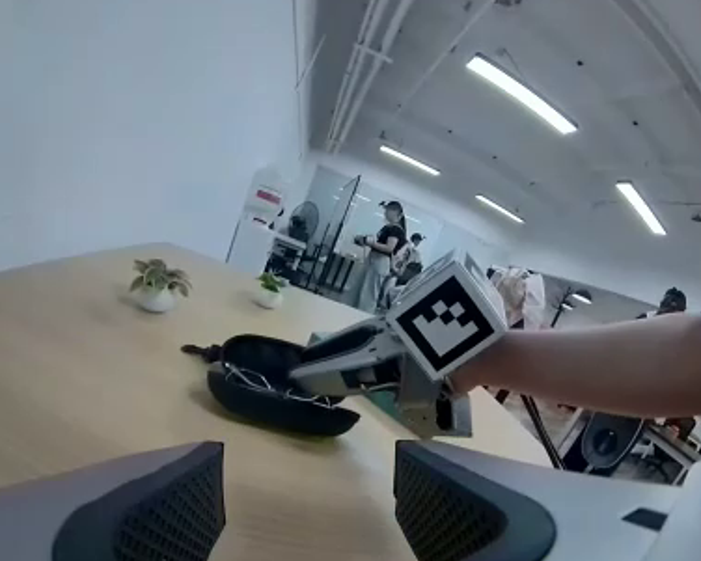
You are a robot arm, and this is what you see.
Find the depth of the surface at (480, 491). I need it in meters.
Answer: 0.06 meters
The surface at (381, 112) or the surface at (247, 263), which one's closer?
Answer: the surface at (247, 263)
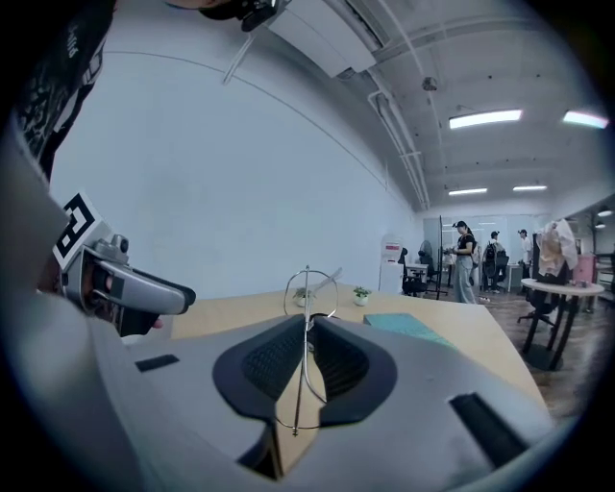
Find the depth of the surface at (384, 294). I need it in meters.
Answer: 0.77 meters
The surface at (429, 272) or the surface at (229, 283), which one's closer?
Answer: the surface at (229, 283)
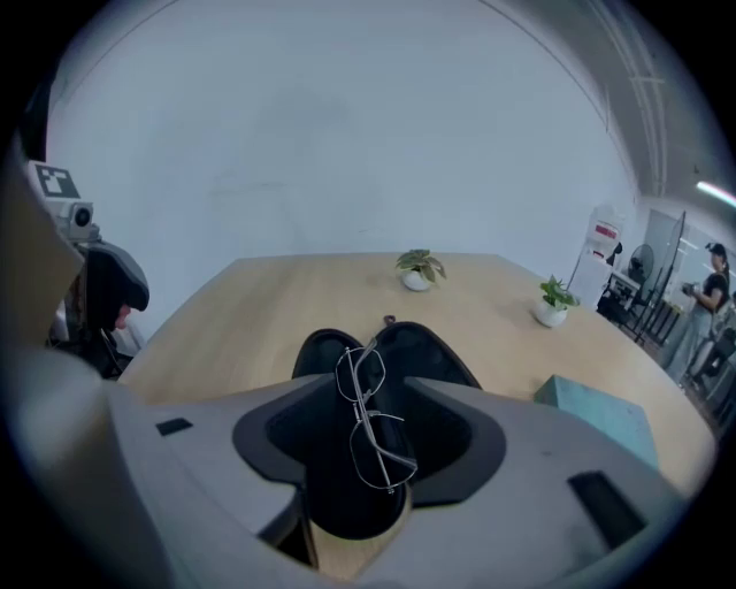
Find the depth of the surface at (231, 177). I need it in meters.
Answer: 0.42 meters
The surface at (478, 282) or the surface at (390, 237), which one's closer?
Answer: the surface at (478, 282)
